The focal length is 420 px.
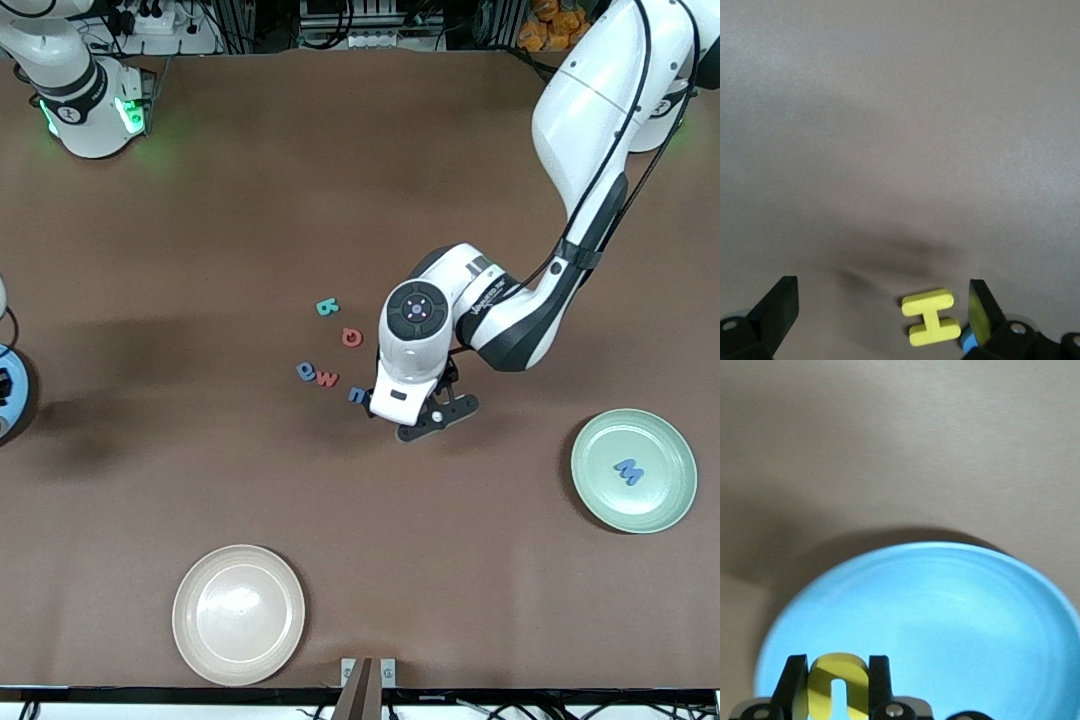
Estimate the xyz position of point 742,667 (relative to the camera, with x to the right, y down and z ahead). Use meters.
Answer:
(-0.097, 0.079, 0.254)

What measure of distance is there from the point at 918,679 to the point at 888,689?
0.14 meters

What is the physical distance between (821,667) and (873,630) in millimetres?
99

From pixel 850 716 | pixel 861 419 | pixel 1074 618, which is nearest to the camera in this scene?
pixel 850 716

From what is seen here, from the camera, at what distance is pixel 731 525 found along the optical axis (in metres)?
0.22

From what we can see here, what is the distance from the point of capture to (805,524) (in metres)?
0.23

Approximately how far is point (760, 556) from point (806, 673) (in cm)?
10.1

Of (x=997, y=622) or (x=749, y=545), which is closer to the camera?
(x=749, y=545)

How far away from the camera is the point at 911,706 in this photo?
0.408ft

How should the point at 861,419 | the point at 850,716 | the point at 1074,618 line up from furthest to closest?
1. the point at 1074,618
2. the point at 861,419
3. the point at 850,716

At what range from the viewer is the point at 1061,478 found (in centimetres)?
23.7

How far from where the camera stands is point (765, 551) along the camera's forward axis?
0.23 metres

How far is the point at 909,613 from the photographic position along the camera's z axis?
24.7 cm

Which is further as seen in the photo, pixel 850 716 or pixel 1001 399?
pixel 1001 399

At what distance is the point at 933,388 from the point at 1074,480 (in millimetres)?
94

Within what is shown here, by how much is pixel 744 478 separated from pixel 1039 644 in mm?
196

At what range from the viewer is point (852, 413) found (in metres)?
0.21

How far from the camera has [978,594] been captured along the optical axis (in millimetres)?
246

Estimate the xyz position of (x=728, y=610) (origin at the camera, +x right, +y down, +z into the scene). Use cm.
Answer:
(-10.2, 4.2, 24.1)

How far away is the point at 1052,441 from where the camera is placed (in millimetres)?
230

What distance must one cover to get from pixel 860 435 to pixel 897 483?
0.106 ft

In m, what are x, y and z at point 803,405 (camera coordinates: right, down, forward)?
(-0.050, -0.069, 0.209)

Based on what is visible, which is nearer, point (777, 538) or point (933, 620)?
point (777, 538)
